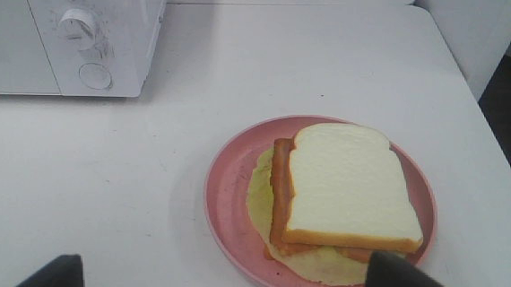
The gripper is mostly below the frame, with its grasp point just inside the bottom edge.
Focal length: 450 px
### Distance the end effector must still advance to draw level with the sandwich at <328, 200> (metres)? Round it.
around 0.24 m

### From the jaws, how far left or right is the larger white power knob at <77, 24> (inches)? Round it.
5 in left

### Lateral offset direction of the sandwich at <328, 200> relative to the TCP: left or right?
right

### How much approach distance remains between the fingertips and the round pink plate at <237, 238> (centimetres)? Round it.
around 25 cm

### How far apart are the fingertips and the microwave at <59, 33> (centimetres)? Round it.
around 40 cm

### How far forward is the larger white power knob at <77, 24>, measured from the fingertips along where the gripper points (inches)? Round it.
around 14 in

